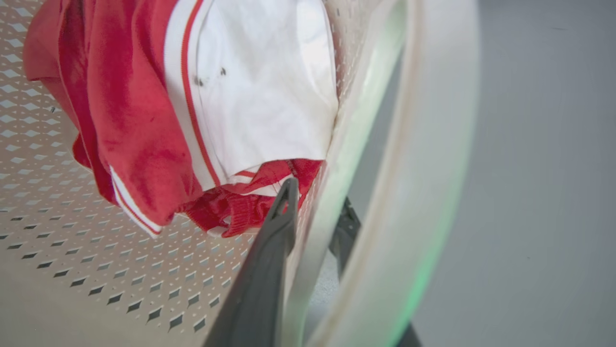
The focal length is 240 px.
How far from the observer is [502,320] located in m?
0.28

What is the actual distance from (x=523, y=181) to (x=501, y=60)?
146 mm

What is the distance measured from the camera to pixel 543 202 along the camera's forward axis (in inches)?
10.87

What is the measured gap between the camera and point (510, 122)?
0.27 m

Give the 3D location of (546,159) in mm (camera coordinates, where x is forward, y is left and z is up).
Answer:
(271, -287, 14)

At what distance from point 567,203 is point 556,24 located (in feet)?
0.69

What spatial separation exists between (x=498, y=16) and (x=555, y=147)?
0.550 ft

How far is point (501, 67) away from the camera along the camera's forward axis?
0.879 ft

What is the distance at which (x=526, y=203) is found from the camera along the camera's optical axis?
0.28 metres

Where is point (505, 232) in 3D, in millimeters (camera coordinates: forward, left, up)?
(286, -246, -76)

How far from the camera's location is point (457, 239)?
0.944 ft

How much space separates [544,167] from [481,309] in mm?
186

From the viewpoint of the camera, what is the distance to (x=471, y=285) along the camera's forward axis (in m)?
0.28

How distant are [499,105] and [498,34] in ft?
0.27

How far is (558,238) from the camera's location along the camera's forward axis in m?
0.28

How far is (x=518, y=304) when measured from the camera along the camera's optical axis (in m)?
0.28

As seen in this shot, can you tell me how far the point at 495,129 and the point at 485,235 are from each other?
0.13 metres

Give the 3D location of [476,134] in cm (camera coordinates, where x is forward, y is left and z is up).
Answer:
(28.0, -20.3, 4.4)
